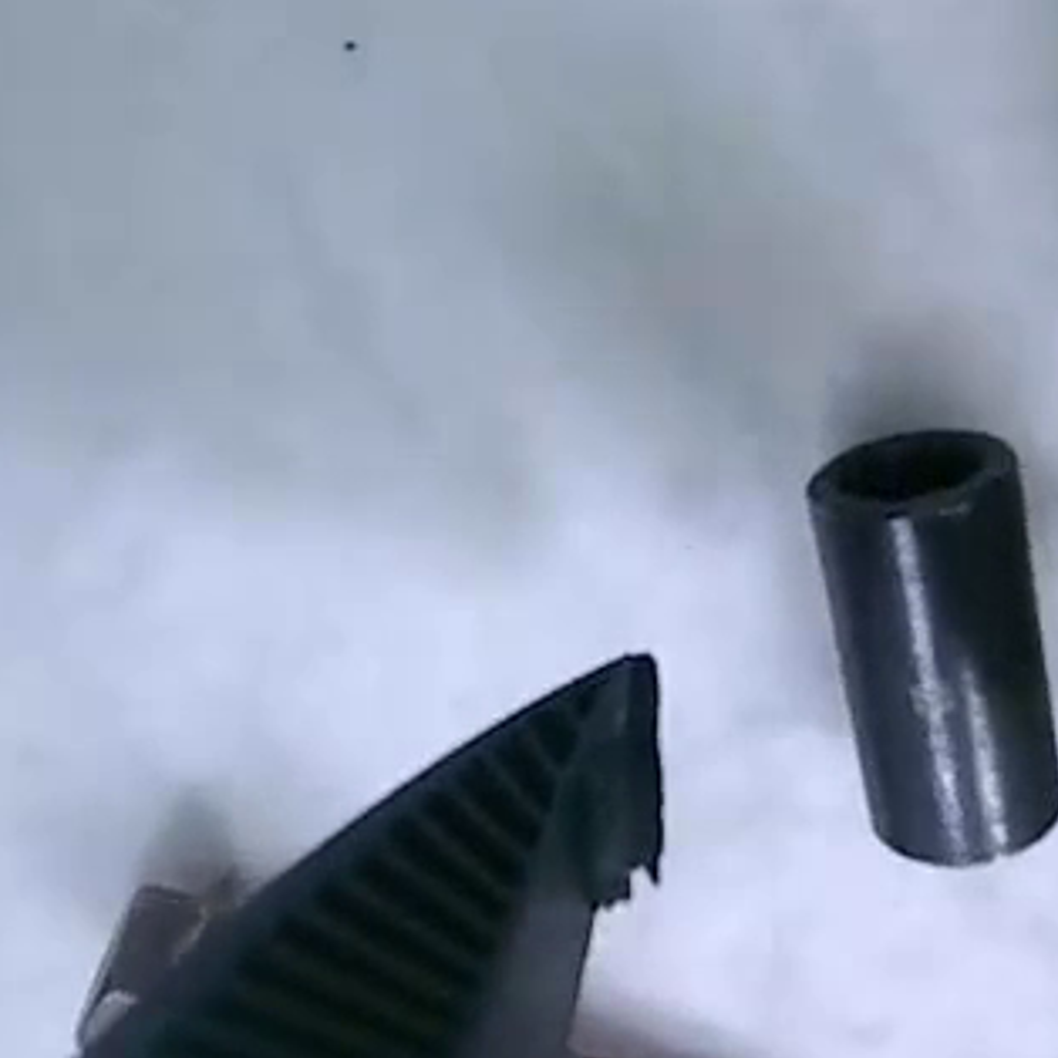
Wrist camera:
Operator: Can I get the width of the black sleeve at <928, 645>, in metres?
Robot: Approximately 0.017 m.
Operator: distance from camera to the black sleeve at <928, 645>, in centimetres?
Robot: Approximately 12.2 cm.
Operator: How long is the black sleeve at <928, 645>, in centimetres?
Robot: Approximately 3.7 cm.
